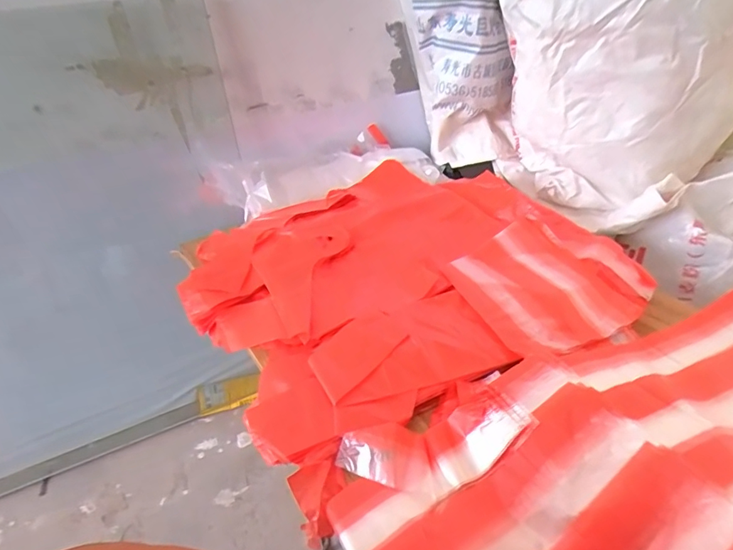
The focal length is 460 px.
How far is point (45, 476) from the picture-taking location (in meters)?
0.90

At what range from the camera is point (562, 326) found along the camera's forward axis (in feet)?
1.71

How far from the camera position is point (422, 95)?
2.880 feet

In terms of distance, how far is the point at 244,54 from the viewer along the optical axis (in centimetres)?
61.8

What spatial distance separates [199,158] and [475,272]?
0.51 m

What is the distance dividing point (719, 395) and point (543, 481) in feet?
0.69

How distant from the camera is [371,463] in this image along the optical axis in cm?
41.2

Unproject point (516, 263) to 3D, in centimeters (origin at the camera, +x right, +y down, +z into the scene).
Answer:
(19.8, -1.5, 60.3)

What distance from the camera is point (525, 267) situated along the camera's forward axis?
0.59m

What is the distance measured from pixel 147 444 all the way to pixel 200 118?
0.67 metres

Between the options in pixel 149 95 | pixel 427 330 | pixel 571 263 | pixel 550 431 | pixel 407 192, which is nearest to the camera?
pixel 550 431

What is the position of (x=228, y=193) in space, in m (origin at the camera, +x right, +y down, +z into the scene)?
(-0.237, -0.139, 0.782)

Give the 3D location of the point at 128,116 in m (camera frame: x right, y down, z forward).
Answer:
(-0.358, -0.239, 0.687)

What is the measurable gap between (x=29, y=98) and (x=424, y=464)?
690 mm

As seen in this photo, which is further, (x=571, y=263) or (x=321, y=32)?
(x=321, y=32)

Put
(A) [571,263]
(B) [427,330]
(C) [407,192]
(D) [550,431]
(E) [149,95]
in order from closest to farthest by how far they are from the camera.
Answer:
(D) [550,431] → (B) [427,330] → (A) [571,263] → (E) [149,95] → (C) [407,192]

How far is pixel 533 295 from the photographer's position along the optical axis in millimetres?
557

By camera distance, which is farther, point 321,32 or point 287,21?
point 321,32

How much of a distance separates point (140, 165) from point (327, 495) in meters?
0.62

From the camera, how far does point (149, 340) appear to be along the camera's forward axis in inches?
38.91

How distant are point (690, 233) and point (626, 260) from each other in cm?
18.0

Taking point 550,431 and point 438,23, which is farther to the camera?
point 438,23

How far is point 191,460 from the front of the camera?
93.4 cm
